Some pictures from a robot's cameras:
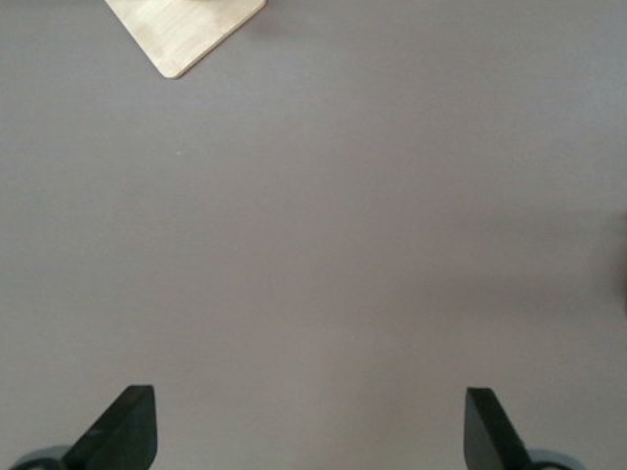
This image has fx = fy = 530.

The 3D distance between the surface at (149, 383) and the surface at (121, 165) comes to 298mm.
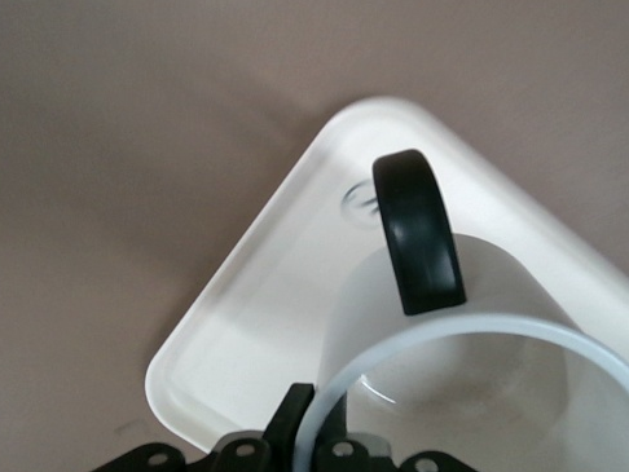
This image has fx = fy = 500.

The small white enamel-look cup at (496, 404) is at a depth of 196mm.
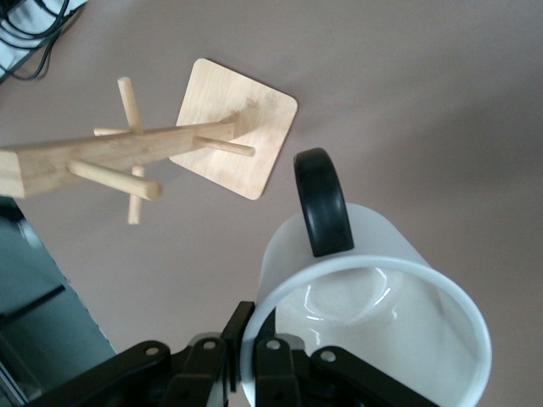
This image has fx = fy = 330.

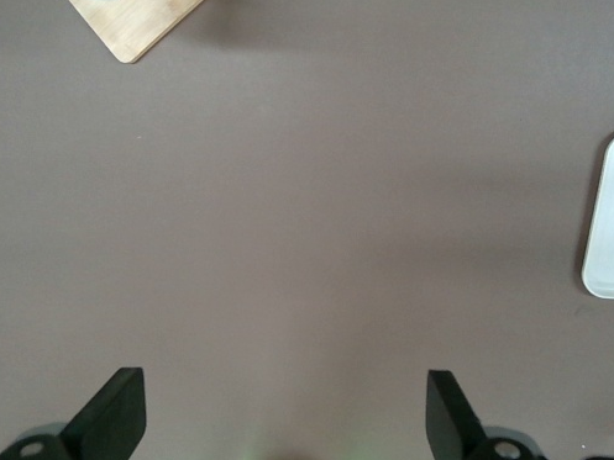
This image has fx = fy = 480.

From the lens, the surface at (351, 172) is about 611mm away.
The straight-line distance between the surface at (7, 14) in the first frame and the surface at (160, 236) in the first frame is 334mm.
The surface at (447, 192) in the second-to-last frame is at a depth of 441mm.
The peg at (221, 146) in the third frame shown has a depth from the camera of 362mm.
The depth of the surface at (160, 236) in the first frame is 695mm.
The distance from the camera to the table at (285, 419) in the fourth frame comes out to 706mm.
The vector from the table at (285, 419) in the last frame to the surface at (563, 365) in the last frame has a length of 400mm.
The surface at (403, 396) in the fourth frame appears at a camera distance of 686mm.
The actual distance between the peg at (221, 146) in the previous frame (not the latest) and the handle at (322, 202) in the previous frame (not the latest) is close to 262mm.
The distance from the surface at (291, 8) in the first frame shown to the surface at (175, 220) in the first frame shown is 302mm.
